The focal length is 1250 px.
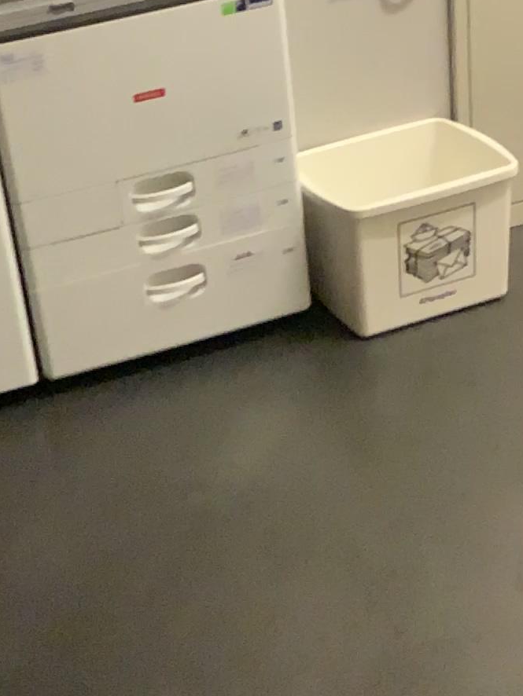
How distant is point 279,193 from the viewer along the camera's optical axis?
8.15ft

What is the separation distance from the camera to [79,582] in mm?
2074

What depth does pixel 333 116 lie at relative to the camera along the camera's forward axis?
2.70 meters

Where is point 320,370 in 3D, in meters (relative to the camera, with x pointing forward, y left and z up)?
(2.55, -0.12, -0.04)

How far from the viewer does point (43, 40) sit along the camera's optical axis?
84.6 inches

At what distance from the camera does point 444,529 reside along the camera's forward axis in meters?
2.12

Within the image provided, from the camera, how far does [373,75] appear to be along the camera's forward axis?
270cm

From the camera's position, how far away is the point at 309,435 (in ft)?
7.77

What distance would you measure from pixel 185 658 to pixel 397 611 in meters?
0.33

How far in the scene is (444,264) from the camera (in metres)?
2.61

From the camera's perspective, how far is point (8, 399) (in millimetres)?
2501

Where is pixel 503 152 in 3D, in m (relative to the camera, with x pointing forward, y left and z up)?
(2.85, -0.55, 0.44)

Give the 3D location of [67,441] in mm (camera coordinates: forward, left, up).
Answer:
(2419, 373, -178)
